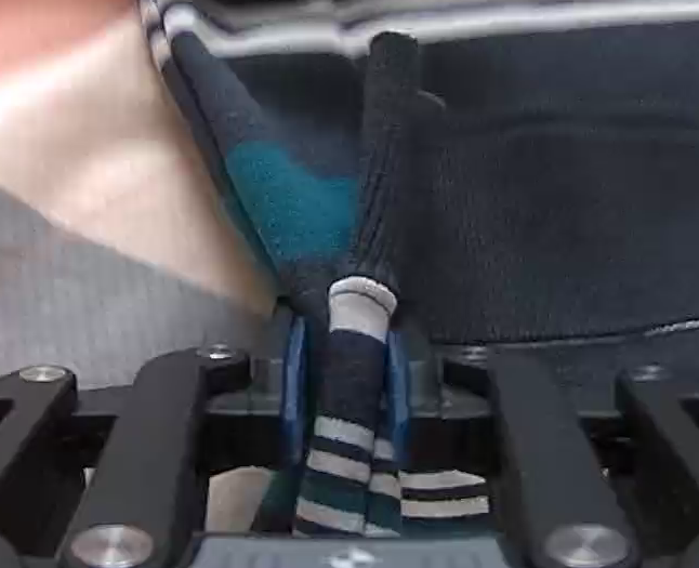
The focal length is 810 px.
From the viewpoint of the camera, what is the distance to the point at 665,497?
0.258ft

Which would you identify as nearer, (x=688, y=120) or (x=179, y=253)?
(x=179, y=253)

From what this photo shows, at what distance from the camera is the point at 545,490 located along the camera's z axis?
0.073m

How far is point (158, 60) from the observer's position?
18.6 centimetres

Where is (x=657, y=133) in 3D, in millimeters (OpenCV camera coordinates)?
(89, -41, 219)

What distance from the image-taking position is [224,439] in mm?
101

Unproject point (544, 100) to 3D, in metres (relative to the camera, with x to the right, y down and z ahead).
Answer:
(0.054, -0.050, 0.213)

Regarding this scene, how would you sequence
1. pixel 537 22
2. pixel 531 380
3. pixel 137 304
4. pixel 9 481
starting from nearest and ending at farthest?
pixel 9 481
pixel 531 380
pixel 137 304
pixel 537 22

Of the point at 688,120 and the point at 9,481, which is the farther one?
the point at 688,120

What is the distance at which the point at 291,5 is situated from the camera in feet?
0.679

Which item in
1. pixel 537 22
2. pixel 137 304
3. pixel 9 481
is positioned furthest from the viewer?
pixel 537 22

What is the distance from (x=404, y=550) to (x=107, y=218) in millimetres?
127

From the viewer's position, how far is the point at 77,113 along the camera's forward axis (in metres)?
0.179

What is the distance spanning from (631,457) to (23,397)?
72 mm

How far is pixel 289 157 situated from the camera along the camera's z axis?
0.588 ft

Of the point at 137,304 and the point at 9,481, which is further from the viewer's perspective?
the point at 137,304

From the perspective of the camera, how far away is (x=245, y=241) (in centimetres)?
17.2

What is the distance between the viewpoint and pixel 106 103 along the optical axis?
0.597 ft

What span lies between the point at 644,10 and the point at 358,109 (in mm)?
109

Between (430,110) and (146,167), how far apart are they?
7.2 centimetres

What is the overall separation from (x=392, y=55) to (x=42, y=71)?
87 mm

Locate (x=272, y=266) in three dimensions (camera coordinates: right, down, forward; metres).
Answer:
(-0.016, -0.003, 0.166)
